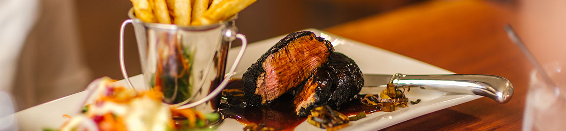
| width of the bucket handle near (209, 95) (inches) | 3.5 |
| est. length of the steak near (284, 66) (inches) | 3.3 |
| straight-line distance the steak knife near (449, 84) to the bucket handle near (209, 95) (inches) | 8.1 |
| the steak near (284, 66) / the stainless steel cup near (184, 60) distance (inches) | 4.1 |
